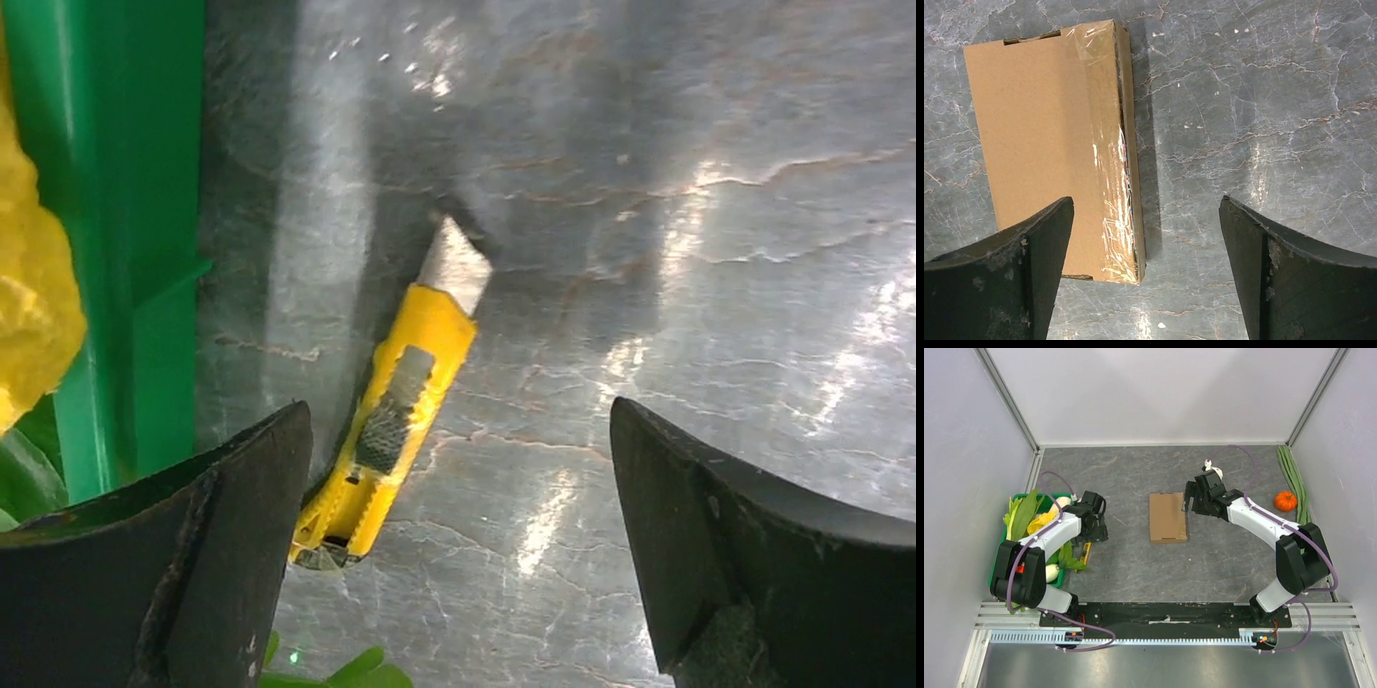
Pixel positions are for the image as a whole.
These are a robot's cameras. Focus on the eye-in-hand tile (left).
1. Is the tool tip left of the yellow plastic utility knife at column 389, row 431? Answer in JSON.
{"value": false}
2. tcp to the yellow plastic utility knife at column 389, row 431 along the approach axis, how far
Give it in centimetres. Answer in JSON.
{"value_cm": 1.1}
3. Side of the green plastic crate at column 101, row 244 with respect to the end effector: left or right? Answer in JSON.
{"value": "left"}
